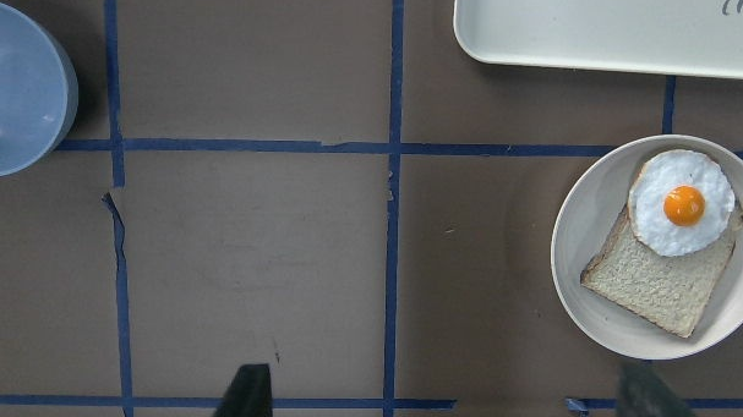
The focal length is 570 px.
Would a small rightward step of the gripper, as seen by the wrist camera, shrink its side-to-side gap to the fried egg near 681,196?
[a] yes [b] no
a
If one arm comes in from the left edge of the photo and another from the right, which arm is nearer to the fried egg near 681,196, left or right?
[a] right [b] left
a
To spot the bread near 667,289 near the beginning of an edge-to-edge sweep of the photo, should the sweep begin at the left or right edge?
[a] right [b] left
a
Were the plate near 594,202 exchanged with an item placed at the very middle of the picture, in which direction, left or right, would the item be carried?
[a] right [b] left
a
Scanning the photo from top to bottom, which of the fried egg near 681,196 or the bread near 667,289 would you reach last?
[a] the fried egg [b] the bread
b
